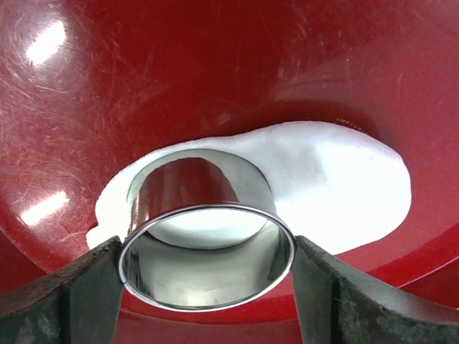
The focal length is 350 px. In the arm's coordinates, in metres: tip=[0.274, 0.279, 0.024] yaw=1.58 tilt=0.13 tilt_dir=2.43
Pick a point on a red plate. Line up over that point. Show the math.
Red plate: at (26, 93)
Going straight down, the gripper lands at: (204, 216)
Offset right in the image ~ -0.059 m
Offset up in the image ~ 0.062 m
Image right, in the arm's axes = (cos(yaw), sin(yaw)) = (cos(1.58), sin(1.58)) = (-0.009, 1.000)
Image up, in the arm's axes = (-sin(yaw), cos(yaw)) = (-1.000, -0.009)
Move = offset right * image right + offset up * image up = -0.059 * (-0.009, 1.000) + 0.062 * (-1.000, -0.009) = (-0.061, -0.060) m
Target = tip + move = (0.274, 0.279) + (-0.061, -0.060) = (0.213, 0.219) m
Distance to move = sqrt((-0.061)**2 + (-0.060)**2) = 0.086 m
Lined up to begin with (within 0.02 m)? 0.086 >= 0.02, so no
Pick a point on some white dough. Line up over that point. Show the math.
White dough: at (337, 177)
Going straight down, the gripper lands at: (204, 216)
Offset right in the image ~ 0.052 m
Offset up in the image ~ 0.028 m
Image right, in the arm's axes = (cos(yaw), sin(yaw)) = (cos(1.58), sin(1.58)) = (-0.009, 1.000)
Image up, in the arm's axes = (-sin(yaw), cos(yaw)) = (-1.000, -0.009)
Move = offset right * image right + offset up * image up = 0.052 * (-0.009, 1.000) + 0.028 * (-1.000, -0.009) = (-0.028, 0.052) m
Target = tip + move = (0.274, 0.279) + (-0.028, 0.052) = (0.246, 0.331) m
Distance to move = sqrt((-0.028)**2 + 0.052**2) = 0.059 m
Lined up to begin with (within 0.02 m)? 0.059 >= 0.02, so no
